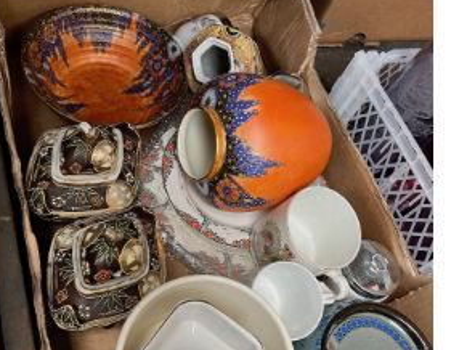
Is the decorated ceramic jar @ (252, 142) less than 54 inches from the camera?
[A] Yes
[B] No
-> A
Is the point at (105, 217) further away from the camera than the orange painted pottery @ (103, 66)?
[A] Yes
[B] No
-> B
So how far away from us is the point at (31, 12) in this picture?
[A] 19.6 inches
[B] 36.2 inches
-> B
